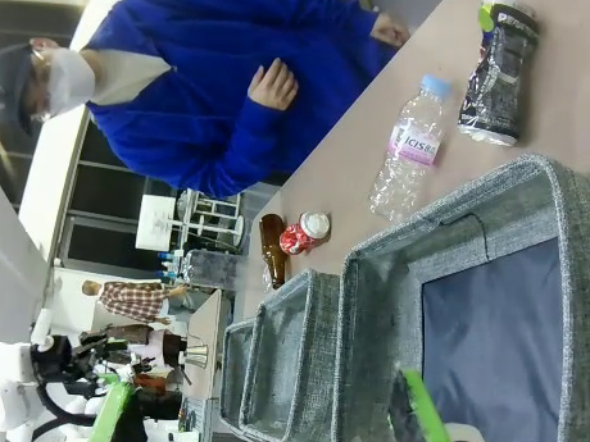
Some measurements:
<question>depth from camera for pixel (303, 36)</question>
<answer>0.891 m</answer>
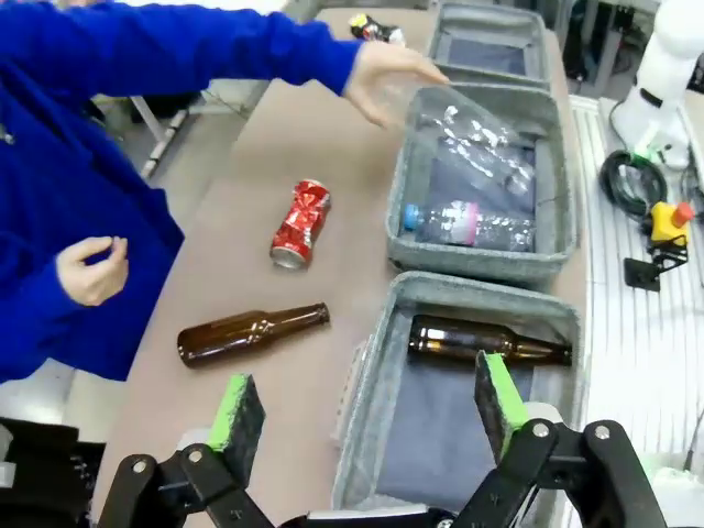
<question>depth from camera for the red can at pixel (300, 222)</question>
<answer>0.535 m</answer>
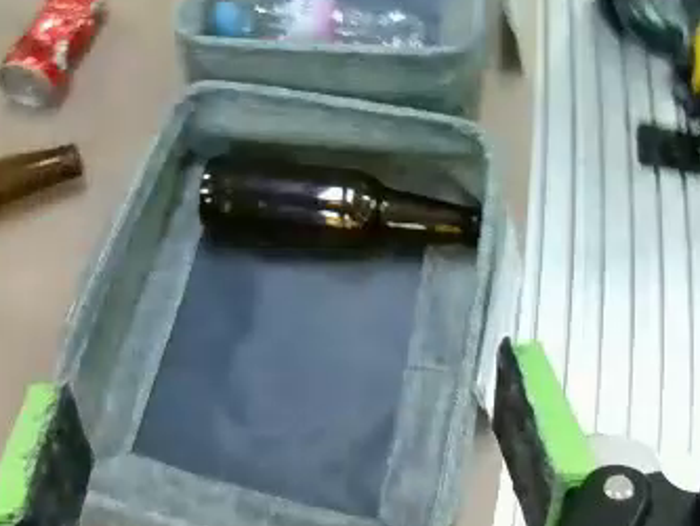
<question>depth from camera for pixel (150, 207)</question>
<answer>0.484 m</answer>
